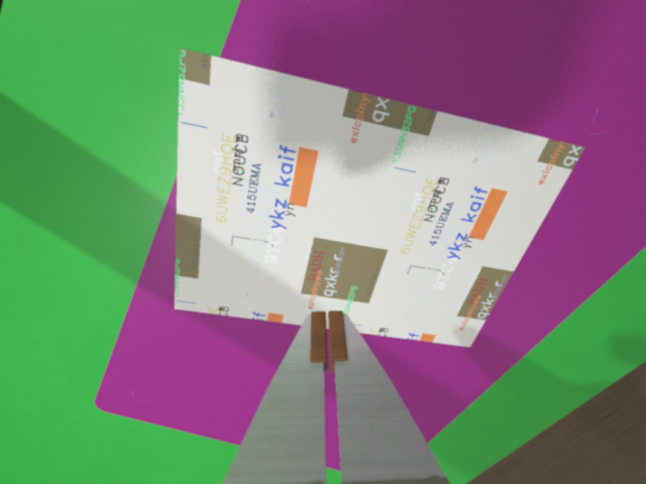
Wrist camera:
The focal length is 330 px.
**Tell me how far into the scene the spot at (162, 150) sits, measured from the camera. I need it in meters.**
~0.234 m

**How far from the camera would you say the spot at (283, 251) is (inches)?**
~10.9 in

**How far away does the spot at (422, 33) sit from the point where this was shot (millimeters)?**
~209 mm

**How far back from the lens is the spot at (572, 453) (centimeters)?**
~203.9 cm

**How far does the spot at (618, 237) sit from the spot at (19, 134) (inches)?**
~18.8 in

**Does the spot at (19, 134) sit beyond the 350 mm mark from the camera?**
No

